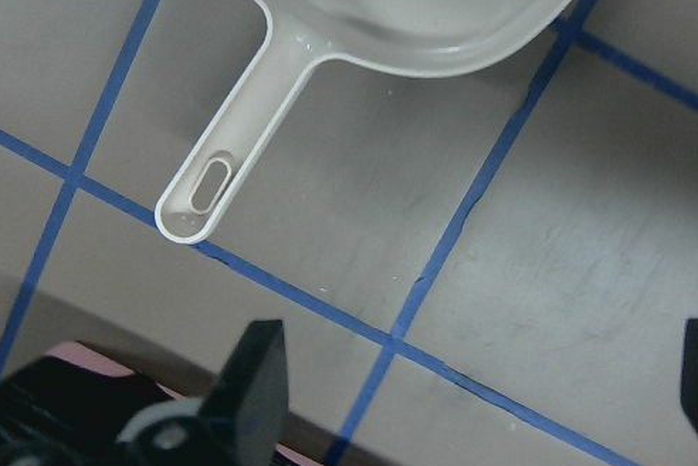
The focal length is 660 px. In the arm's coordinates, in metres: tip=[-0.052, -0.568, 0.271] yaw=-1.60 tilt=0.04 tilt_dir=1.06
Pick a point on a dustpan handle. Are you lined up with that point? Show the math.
Dustpan handle: pixel (196, 198)
Spot straight below the gripper: (481, 150)
Offset right in the image ≈ -0.150 m
Offset up in the image ≈ -0.010 m
Image right, in the arm's axes = (cos(yaw), sin(yaw)) = (cos(-1.60), sin(-1.60)) = (-0.029, -1.000)
Image up, in the arm's axes = (-sin(yaw), cos(yaw)) = (1.000, -0.029)
Move = offset right · image right + offset up · image up = -0.150 · (-0.029, -1.000) + (-0.010) · (1.000, -0.029) = (-0.006, 0.150) m
Goal = tip + move = (-0.052, -0.568) + (-0.006, 0.150) = (-0.058, -0.418) m
Distance to move = √((-0.006)² + 0.150²) = 0.150 m
Lined up (within 0.02 m)? 0.150 ≥ 0.02, so no
